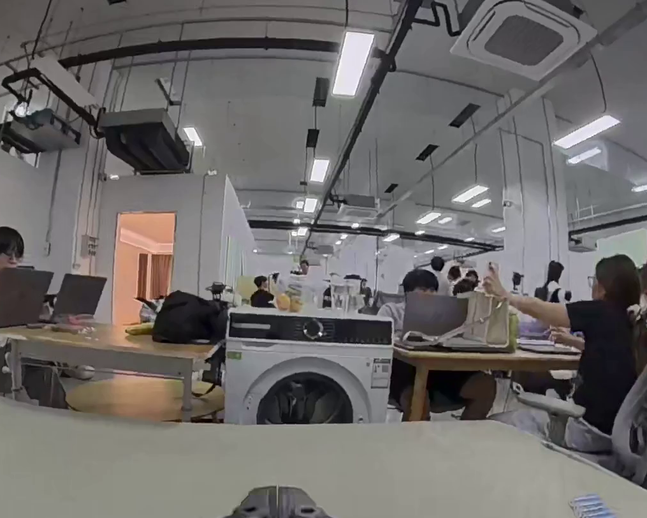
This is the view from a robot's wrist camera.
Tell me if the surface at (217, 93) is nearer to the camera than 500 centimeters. nope
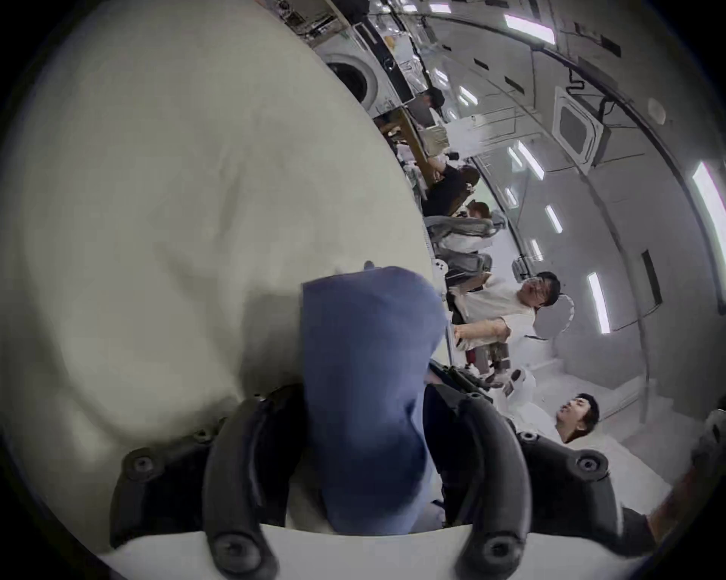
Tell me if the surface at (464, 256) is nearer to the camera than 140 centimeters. nope
